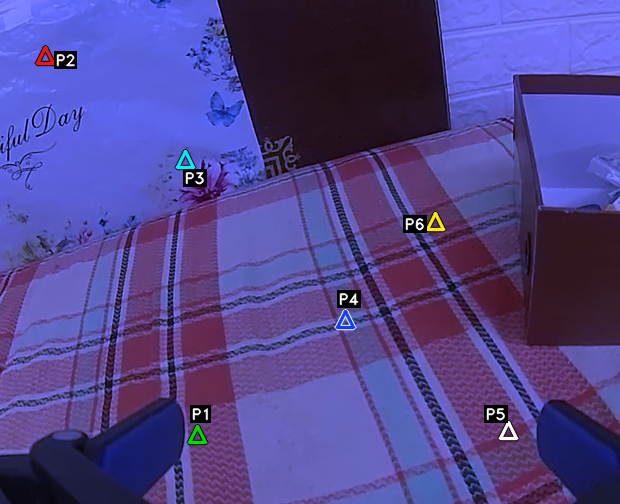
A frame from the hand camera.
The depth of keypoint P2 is 417 mm.
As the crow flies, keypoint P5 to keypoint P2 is 460 mm.
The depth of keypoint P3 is 498 mm.
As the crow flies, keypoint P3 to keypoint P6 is 242 mm.
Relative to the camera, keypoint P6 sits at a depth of 403 mm.
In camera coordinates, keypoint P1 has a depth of 289 mm.
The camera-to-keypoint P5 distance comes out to 251 mm.
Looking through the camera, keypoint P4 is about 343 mm away.
